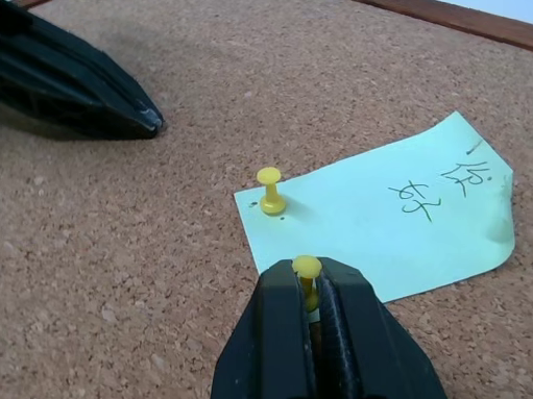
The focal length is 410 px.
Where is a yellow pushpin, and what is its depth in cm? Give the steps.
Location: (272, 203)
Opposite edges: (268, 167), (273, 213)
Span in the image = √((273 - 268)² + (213 - 167)²) = 46 px
Actual span ≈ 1.4 cm
Distance = focal length · actual span / span in the image = 410 · 1.4 / 46 = 12.5 cm
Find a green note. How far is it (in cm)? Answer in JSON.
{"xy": [413, 212], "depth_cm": 11.7}
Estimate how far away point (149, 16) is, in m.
0.22
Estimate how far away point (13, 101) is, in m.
0.14
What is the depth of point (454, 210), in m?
0.12
